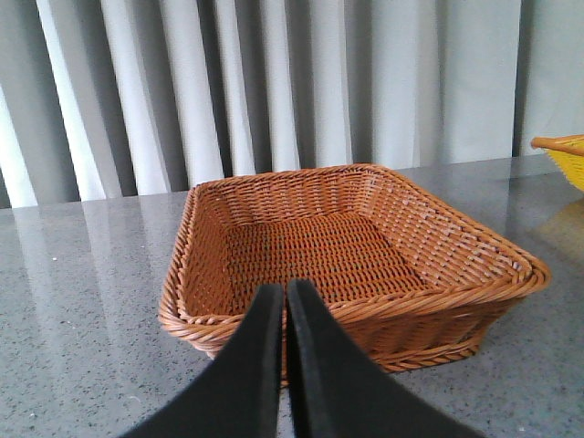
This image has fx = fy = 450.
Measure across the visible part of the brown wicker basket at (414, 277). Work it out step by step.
Actual size ≈ 25.8 cm
Edge pixels: (174, 250), (547, 282)
Size in the image = √((547 − 174)² + (282 − 250)²) = 374 px
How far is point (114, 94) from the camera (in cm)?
74.7
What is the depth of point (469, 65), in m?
0.765
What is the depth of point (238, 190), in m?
0.552
